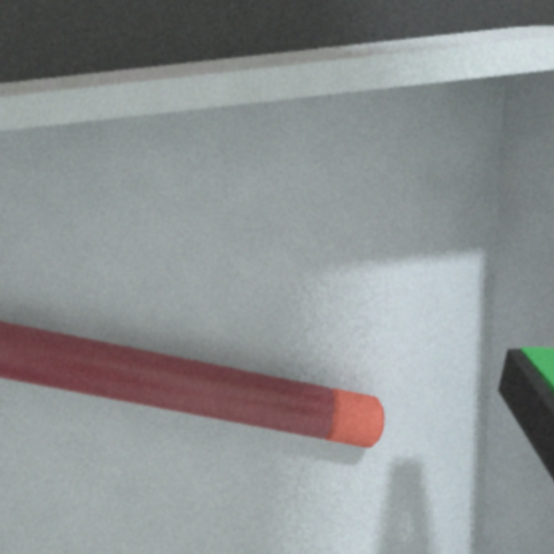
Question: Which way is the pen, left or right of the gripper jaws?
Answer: Left

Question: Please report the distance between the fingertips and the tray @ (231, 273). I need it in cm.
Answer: 3.4 cm

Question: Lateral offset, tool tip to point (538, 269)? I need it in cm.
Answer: Right 6.1 cm

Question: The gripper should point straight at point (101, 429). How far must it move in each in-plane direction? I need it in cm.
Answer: Left 1.5 cm, then down 3.5 cm

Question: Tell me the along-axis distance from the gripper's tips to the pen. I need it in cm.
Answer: 2.0 cm

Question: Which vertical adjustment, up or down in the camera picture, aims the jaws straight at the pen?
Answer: Down

